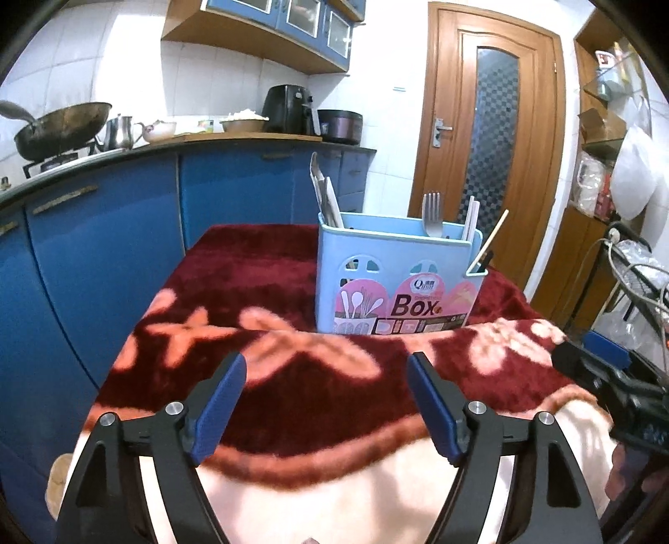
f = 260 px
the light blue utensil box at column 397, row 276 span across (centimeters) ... 12
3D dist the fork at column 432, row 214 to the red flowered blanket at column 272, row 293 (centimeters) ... 21
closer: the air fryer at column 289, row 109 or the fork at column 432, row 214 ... fork
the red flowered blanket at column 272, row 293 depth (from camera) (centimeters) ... 31
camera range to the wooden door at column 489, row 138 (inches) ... 41
